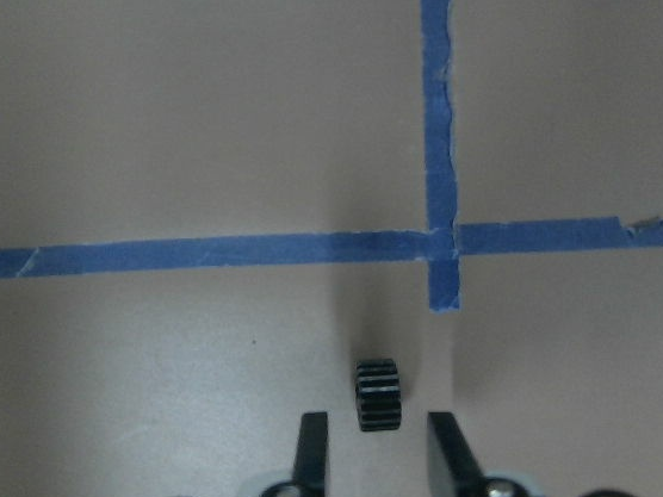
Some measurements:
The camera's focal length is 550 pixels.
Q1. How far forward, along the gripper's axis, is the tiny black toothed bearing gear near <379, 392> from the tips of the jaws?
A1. Something like 0.010 m.

